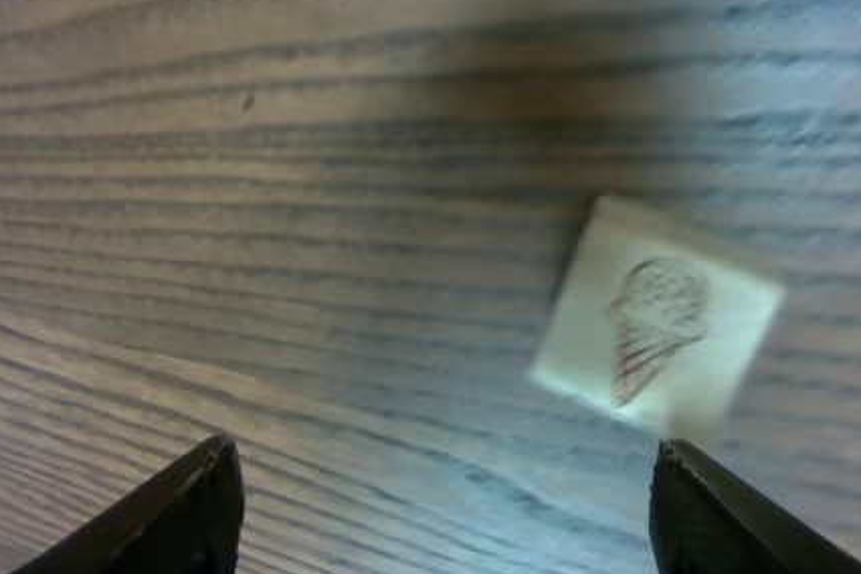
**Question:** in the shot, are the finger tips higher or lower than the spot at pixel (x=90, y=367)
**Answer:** lower

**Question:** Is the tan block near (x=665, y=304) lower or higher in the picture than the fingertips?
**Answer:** higher

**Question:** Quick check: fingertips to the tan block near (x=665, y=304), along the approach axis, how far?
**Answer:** 0.015 meters

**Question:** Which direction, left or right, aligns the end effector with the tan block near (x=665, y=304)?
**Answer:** right

